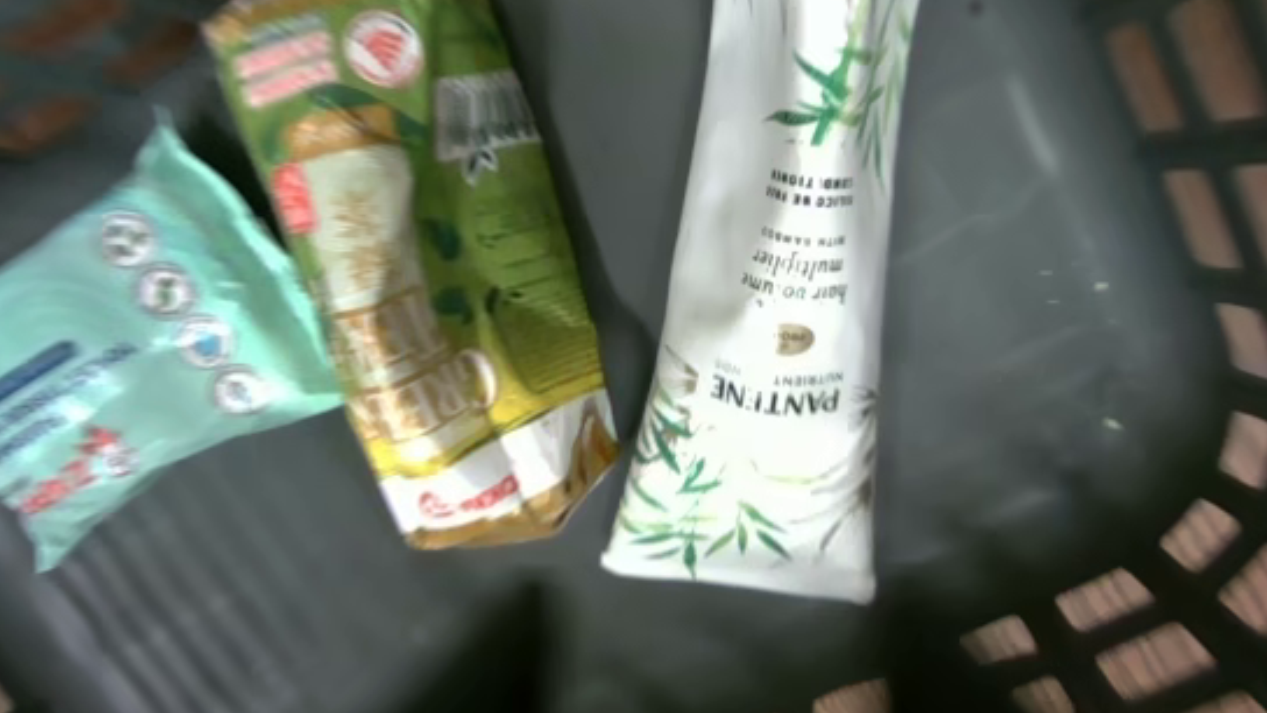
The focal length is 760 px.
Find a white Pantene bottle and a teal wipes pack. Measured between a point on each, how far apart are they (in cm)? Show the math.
White Pantene bottle: at (753, 464), depth: about 18.8 cm
Teal wipes pack: at (143, 348), depth: about 19.3 cm
Gap across the image: about 16.0 cm
Depth gap = 19.3 - 18.8 = 0.5 cm
Total distance = sqrt(gap across the image^2 + depth gap^2) = sqrt(16.0^2 + 0.5^2) = 16.0 cm
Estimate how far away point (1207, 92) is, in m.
0.153
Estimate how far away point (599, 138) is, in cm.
20.3
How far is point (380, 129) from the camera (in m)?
0.162
